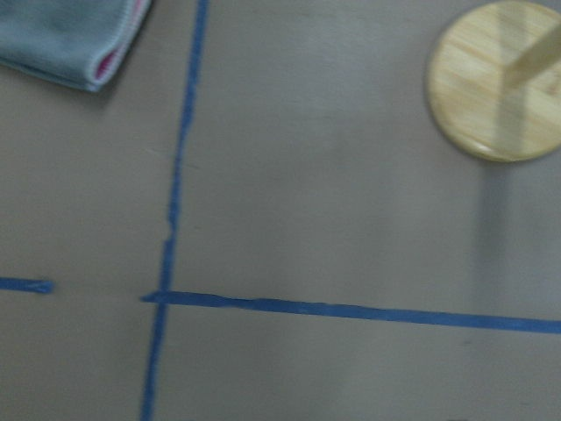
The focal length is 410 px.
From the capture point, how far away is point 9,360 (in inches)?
12.71

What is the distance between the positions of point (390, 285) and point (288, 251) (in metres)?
0.086

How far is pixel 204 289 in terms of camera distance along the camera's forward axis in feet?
1.070

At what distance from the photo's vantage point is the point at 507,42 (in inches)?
12.91

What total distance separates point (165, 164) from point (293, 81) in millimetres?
128

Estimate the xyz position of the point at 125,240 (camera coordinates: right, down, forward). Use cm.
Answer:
(-12.7, 2.6, 33.1)

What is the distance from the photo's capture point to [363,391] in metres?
0.318

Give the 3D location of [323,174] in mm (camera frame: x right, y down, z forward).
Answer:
(34, -28, 334)

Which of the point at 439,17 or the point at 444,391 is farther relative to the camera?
the point at 439,17

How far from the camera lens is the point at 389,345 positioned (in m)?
0.321

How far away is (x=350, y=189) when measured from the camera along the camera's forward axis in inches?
13.10

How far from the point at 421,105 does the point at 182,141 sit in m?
0.201

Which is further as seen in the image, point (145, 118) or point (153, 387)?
point (145, 118)

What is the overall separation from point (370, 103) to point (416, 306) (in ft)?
0.557

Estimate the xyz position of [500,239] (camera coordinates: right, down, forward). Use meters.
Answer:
(0.177, 0.025, 0.327)

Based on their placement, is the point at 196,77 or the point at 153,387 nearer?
the point at 153,387

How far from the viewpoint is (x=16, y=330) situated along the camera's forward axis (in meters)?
0.325

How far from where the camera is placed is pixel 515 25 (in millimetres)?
329

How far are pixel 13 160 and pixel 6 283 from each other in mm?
102

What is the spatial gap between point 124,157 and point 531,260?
0.342 meters

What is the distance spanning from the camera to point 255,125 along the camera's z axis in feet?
1.111
